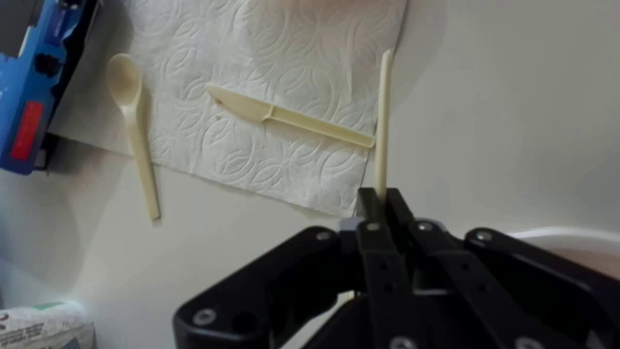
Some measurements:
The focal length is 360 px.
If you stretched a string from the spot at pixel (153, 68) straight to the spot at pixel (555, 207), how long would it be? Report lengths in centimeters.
Close to 32.3 centimeters.
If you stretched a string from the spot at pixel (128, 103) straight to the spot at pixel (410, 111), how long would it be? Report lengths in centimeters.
Close to 23.8 centimeters.
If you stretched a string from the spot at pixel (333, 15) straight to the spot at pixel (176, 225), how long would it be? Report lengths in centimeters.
Close to 20.9 centimeters.
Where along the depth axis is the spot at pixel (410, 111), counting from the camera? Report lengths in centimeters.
I'd say 24.8 centimeters.
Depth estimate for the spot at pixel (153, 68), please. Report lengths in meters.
The depth is 0.312 meters.
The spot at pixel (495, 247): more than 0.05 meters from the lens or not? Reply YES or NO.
YES
